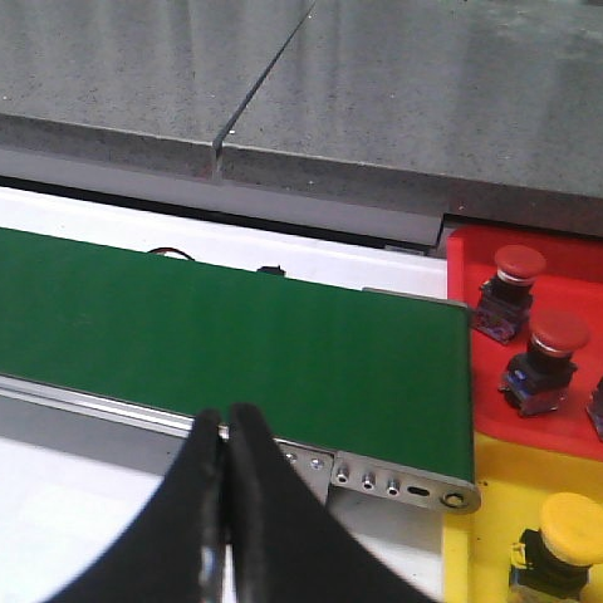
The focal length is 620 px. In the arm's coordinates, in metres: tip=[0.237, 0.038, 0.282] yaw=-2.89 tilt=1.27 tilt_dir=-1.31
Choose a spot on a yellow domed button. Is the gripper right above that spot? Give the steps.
Yellow domed button: at (579, 530)
Spot straight below the gripper: below the image
Error right in the image ≈ 0.168 m
Error up in the image ≈ 0.100 m
Image right, in the arm's axes = (cos(yaw), sin(yaw)) = (cos(-2.89), sin(-2.89)) = (-0.969, -0.249)
Image up, in the arm's axes = (-sin(yaw), cos(yaw)) = (0.249, -0.969)
Move = error right × image right + error up × image up = 0.168 × (-0.969, -0.249) + 0.100 × (0.249, -0.969) = (-0.138, -0.139) m
Target = tip + move = (0.237, 0.038) + (-0.138, -0.139) = (0.099, -0.101) m
Length of the move = √((-0.138)² + (-0.139)²) = 0.196 m
Lined up (within 0.02 m)? 0.196 ≥ 0.02, so no
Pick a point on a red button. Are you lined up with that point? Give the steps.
Red button: at (518, 260)
Spot straight below the gripper: below the image
Error right in the image ≈ 0.217 m
Error up in the image ≈ 0.320 m
Image right, in the arm's axes = (cos(yaw), sin(yaw)) = (cos(-2.89), sin(-2.89)) = (-0.969, -0.249)
Image up, in the arm's axes = (-sin(yaw), cos(yaw)) = (0.249, -0.969)
Move = error right × image right + error up × image up = 0.217 × (-0.969, -0.249) + 0.320 × (0.249, -0.969) = (-0.131, -0.364) m
Target = tip + move = (0.237, 0.038) + (-0.131, -0.364) = (0.106, -0.326) m
Length of the move = √((-0.131)² + (-0.364)²) = 0.387 m
Lined up (within 0.02 m)? 0.387 ≥ 0.02, so no
